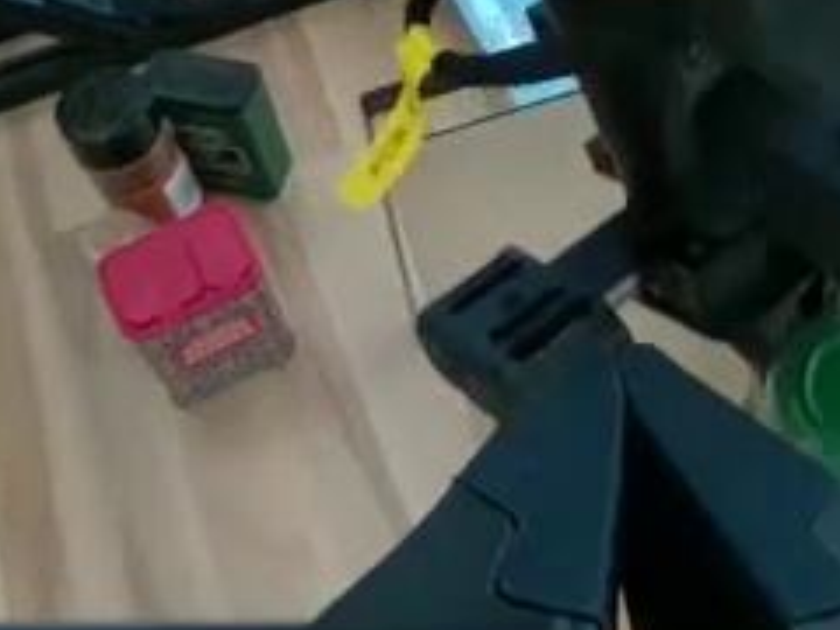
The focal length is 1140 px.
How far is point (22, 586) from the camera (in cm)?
49.8
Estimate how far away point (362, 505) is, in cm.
51.2
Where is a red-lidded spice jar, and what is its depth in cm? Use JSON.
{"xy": [194, 309], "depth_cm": 48.3}
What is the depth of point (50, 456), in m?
0.531
